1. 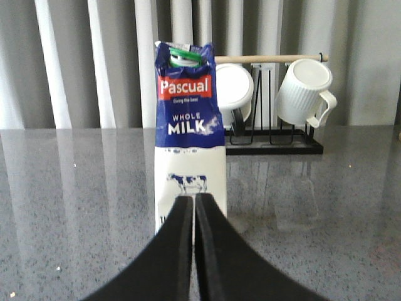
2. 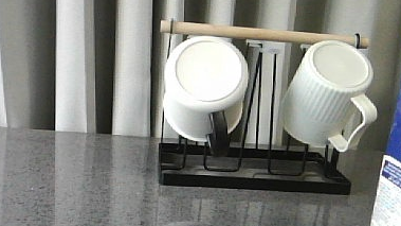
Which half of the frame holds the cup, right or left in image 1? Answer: right
